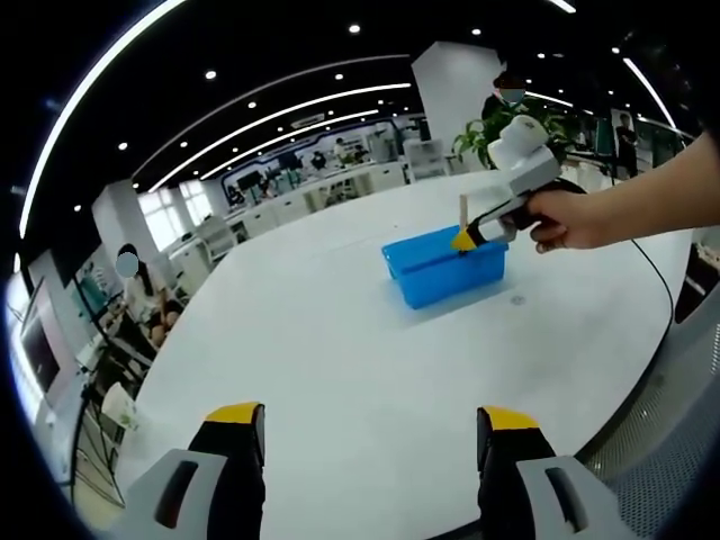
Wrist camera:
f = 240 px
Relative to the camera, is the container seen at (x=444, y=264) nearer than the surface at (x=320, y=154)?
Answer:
yes
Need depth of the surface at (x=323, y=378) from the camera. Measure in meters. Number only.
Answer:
0.256
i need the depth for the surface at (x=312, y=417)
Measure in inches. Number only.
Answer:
8.4
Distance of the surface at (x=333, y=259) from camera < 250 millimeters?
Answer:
no
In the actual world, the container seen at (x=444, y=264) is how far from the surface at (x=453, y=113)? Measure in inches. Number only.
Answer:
135.8
